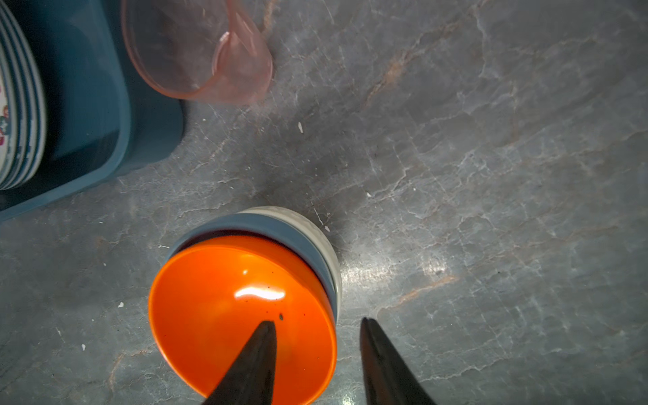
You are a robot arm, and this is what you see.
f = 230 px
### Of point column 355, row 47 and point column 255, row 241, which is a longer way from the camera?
point column 355, row 47

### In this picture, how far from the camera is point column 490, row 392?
20.7 cm

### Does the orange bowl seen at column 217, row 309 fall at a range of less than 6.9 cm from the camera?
no

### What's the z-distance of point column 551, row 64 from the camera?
15.5 cm

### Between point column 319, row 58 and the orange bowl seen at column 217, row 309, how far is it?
20.0 cm

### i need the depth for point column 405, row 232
19.8 cm

